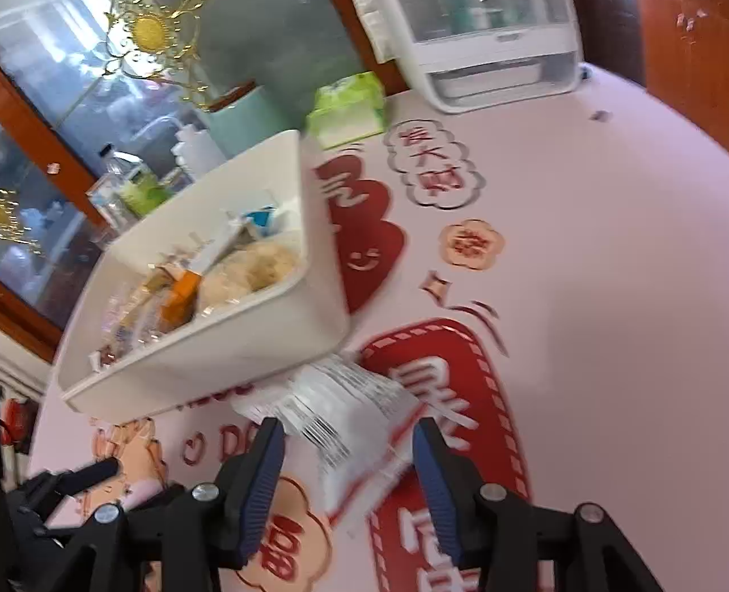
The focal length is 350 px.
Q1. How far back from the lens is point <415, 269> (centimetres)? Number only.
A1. 27.9

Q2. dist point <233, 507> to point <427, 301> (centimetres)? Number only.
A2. 20.9

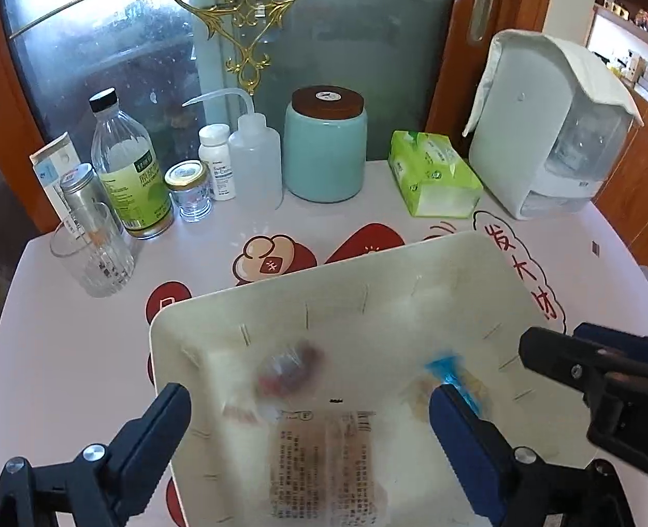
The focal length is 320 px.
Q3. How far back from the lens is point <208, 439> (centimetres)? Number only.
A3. 22.3

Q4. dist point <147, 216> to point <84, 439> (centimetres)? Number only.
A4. 26.7

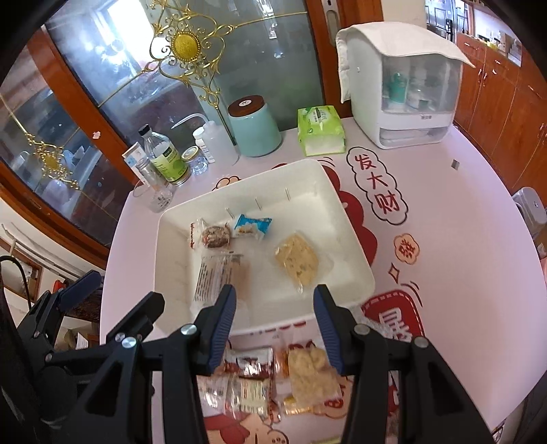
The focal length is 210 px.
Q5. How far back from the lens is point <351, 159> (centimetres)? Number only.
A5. 43.1

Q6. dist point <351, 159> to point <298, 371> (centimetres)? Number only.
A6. 43.0

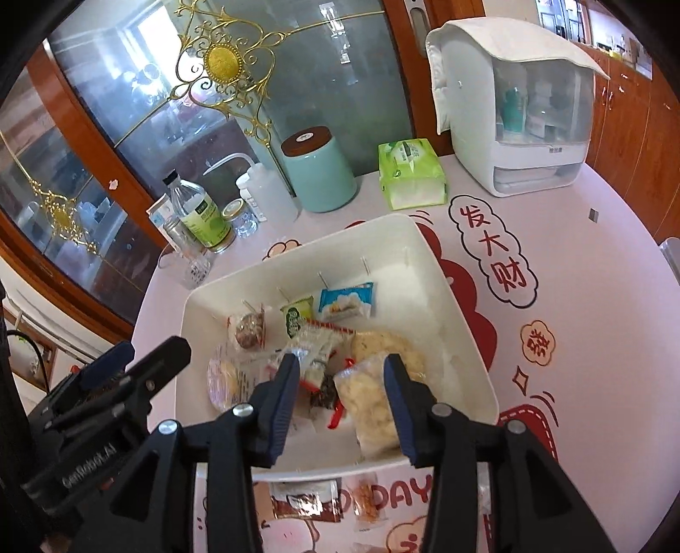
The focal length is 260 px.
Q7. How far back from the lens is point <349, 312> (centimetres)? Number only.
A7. 31.0

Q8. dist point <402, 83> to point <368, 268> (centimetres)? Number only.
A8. 37.9

